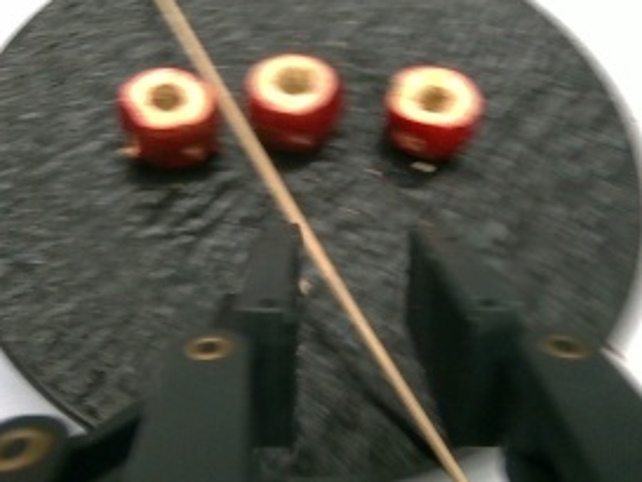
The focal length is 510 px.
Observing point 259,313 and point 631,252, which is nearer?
point 259,313

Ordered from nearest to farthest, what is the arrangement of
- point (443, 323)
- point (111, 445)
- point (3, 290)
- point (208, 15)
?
1. point (111, 445)
2. point (443, 323)
3. point (3, 290)
4. point (208, 15)

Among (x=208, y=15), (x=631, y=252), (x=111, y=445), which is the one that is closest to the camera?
(x=111, y=445)

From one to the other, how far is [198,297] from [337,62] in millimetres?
104

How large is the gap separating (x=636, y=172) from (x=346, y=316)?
100mm

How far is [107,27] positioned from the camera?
0.583ft

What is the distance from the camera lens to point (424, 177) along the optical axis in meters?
0.17

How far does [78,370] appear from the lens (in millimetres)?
117

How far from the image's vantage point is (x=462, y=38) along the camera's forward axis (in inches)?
7.61

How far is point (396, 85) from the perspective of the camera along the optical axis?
186 millimetres

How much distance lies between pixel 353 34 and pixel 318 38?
14mm

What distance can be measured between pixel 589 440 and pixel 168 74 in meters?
0.14

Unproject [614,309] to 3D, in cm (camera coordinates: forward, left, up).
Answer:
(13.6, -7.7, -1.8)

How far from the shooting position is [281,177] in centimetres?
16.3

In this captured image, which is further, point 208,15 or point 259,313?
point 208,15

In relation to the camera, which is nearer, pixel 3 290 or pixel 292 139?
pixel 3 290

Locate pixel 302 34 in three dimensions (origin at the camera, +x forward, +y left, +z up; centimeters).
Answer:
(19.3, 0.7, 7.9)

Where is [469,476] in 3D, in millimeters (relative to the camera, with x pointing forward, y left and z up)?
(133, -38, -61)

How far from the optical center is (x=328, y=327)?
0.14m

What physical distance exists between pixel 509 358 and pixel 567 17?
21.2cm

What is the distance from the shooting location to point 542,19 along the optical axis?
191mm

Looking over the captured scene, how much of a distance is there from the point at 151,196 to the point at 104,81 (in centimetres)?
4.9

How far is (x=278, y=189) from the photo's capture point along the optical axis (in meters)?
0.16
